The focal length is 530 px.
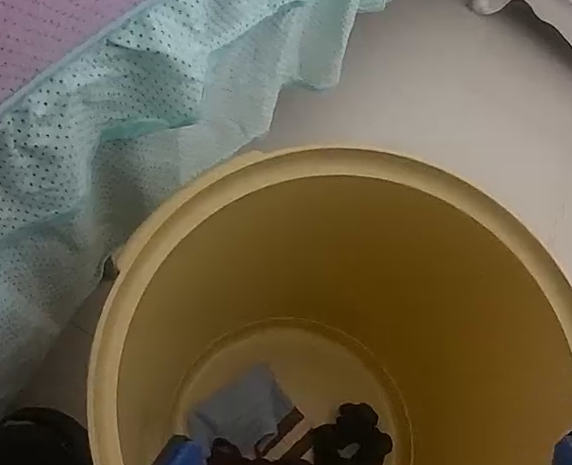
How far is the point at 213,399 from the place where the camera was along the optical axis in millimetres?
463

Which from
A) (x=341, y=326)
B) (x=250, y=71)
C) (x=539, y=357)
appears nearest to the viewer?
(x=539, y=357)

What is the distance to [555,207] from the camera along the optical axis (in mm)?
693

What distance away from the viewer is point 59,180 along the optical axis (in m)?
0.221

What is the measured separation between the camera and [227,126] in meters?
0.399

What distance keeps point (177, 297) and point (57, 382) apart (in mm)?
271

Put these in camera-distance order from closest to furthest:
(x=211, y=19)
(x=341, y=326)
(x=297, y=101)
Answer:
(x=211, y=19)
(x=341, y=326)
(x=297, y=101)

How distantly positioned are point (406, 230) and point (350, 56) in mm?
461

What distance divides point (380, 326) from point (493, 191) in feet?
1.051

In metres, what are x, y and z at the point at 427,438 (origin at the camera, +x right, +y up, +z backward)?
(0.130, -0.192, -0.454)

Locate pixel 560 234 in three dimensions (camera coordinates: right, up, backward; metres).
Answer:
(0.384, 0.005, -0.672)

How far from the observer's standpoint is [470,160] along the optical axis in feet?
2.277

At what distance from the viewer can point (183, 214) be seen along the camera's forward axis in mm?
267

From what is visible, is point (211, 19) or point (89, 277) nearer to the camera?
point (211, 19)

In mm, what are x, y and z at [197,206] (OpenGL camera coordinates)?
(-46, 14, -272)

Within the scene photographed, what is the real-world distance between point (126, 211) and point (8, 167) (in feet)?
0.468

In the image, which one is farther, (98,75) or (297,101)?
(297,101)

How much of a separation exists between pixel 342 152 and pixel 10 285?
198 millimetres

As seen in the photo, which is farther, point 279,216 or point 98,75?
point 279,216

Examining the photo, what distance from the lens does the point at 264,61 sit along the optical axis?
381mm

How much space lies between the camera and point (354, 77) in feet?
2.354

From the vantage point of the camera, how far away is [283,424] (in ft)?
1.525

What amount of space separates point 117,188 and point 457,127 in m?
0.546
